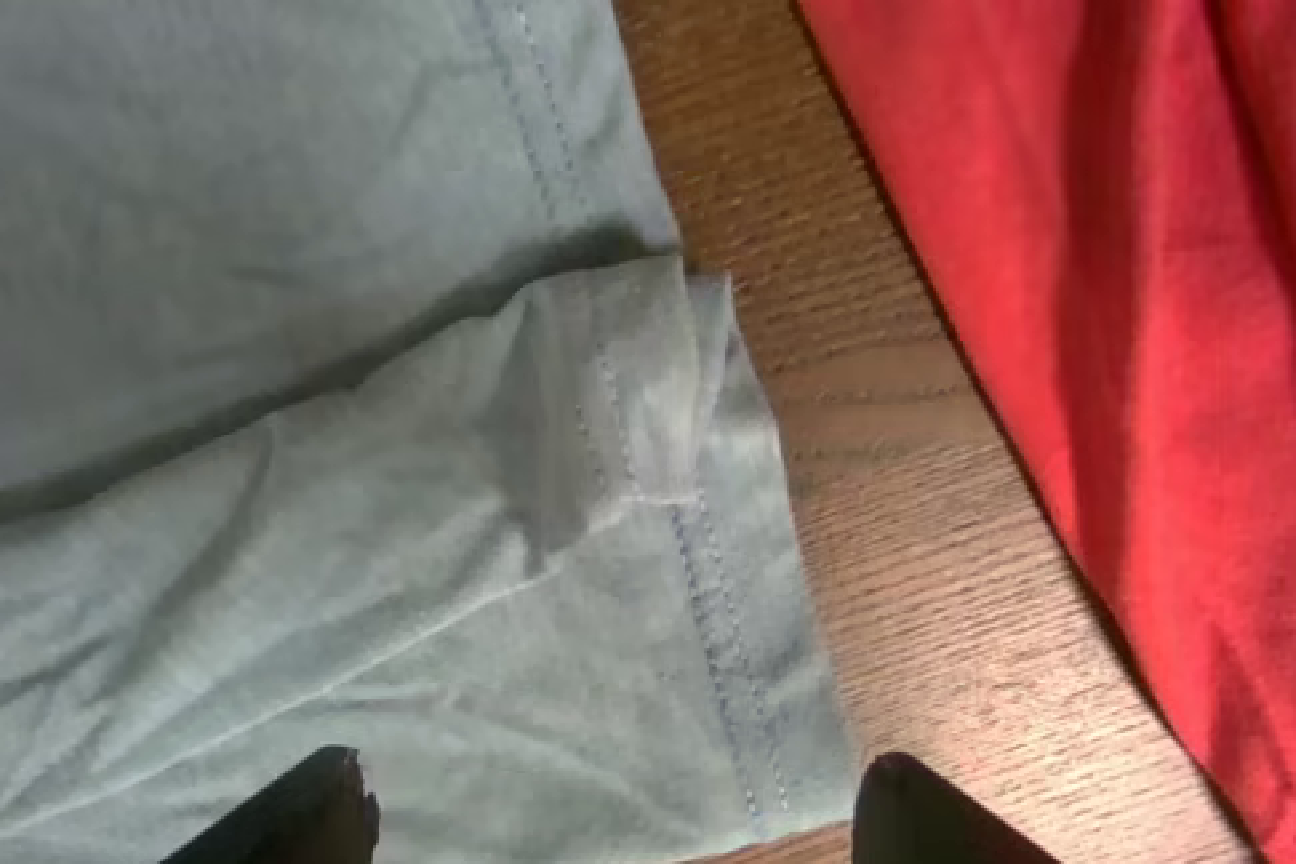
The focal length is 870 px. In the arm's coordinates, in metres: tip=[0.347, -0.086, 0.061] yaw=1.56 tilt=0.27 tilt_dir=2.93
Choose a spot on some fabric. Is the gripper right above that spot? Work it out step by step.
Fabric: at (1180, 169)
Going straight down, the gripper lands at: (592, 606)
Gap right in the image ≈ 0.096 m
Gap up in the image ≈ 0.077 m
Image right, in the arm's axes = (cos(yaw), sin(yaw)) = (cos(1.56), sin(1.56)) = (0.011, 1.000)
Image up, in the arm's axes = (-sin(yaw), cos(yaw)) = (-1.000, 0.011)
Move = gap right × image right + gap up × image up = 0.096 × (0.011, 1.000) + 0.077 × (-1.000, 0.011) = (-0.076, 0.097) m
New position = tip + move = (0.347, -0.086) + (-0.076, 0.097) = (0.271, 0.011) m
Length of the move = √((-0.076)² + 0.097²) = 0.123 m
Lined up (within 0.02 m)? 0.123 ≥ 0.02, so no
